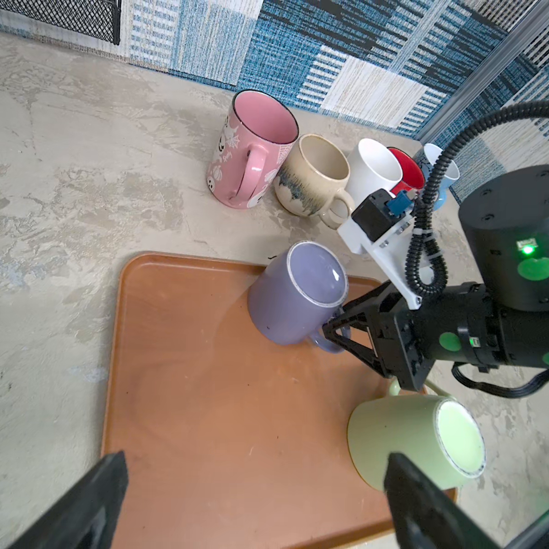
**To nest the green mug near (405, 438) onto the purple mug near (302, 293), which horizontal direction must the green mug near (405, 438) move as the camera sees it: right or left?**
left

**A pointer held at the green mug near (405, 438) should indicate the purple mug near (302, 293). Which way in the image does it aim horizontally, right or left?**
left

